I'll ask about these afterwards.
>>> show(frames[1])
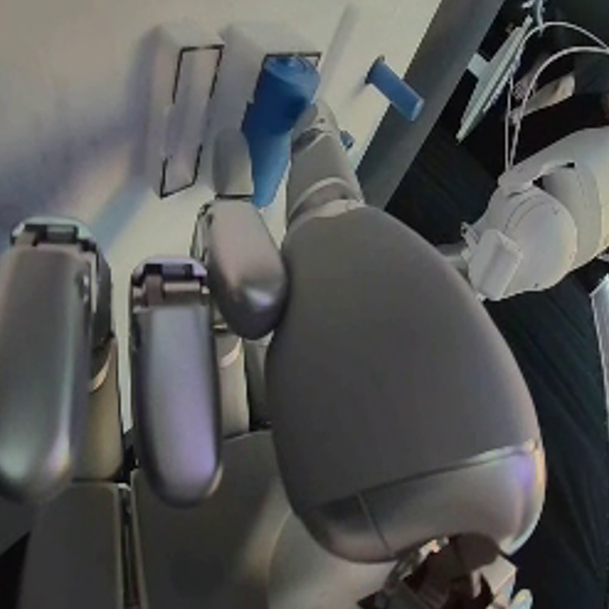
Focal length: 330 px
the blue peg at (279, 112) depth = 118 millimetres.
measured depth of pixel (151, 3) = 76 millimetres.
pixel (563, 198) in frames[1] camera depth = 285 millimetres.
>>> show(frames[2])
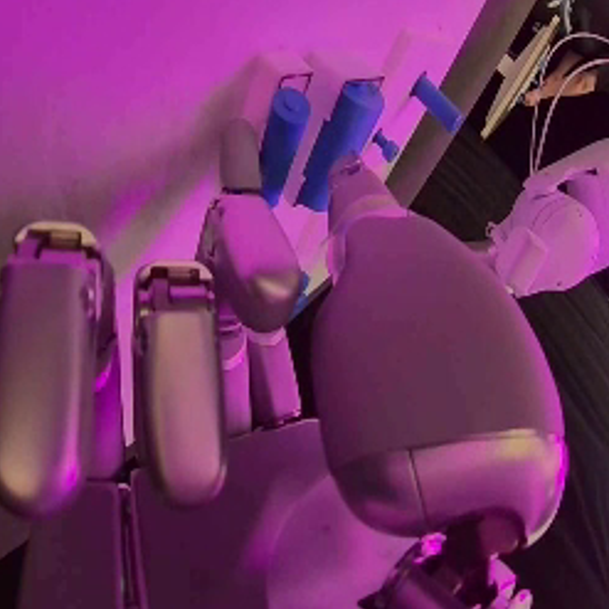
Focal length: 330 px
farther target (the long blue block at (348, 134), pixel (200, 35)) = The long blue block at (348, 134).
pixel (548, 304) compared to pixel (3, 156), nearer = Pixel (3, 156).
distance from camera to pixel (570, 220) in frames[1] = 269 millimetres.
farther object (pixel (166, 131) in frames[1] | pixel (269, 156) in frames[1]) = Pixel (269, 156) in frames[1].
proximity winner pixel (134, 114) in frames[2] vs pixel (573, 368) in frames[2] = Pixel (134, 114) in frames[2].
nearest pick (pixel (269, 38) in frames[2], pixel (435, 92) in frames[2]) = Pixel (269, 38) in frames[2].
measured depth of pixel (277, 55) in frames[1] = 109 millimetres.
